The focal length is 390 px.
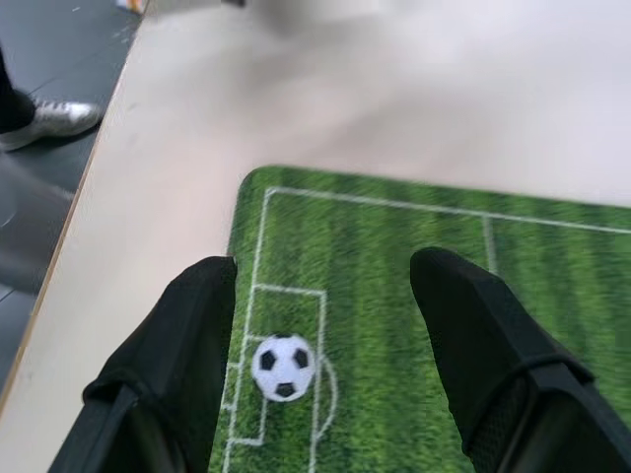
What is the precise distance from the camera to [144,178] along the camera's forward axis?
0.640 feet

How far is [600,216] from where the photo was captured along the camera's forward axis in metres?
0.20

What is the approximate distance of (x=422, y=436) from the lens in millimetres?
149

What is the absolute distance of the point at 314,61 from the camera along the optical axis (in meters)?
0.24

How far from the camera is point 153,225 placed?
0.18m

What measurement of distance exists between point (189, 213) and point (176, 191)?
1.4 cm

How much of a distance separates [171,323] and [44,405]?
126 mm

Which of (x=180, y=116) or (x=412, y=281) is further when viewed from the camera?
(x=180, y=116)

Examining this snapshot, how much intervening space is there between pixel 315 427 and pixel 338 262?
2.75 inches

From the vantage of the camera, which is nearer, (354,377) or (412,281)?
(412,281)

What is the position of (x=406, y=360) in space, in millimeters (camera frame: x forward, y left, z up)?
(162, -40, -52)

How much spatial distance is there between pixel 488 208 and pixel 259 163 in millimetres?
120

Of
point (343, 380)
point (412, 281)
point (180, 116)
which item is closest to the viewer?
point (412, 281)

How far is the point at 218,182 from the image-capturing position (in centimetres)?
19.6

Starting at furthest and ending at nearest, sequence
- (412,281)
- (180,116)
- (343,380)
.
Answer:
(180,116)
(343,380)
(412,281)

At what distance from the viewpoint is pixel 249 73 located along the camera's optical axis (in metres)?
0.23

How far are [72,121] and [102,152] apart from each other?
2.863 feet

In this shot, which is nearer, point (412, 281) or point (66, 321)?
point (412, 281)

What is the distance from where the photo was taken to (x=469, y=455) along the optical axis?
0.07 m

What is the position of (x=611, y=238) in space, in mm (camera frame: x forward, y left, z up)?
(193, -151, -1)

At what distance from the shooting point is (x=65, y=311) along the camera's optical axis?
0.17 metres

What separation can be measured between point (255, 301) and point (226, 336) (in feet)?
0.26

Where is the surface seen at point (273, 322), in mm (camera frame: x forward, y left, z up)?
(167, 16, -37)
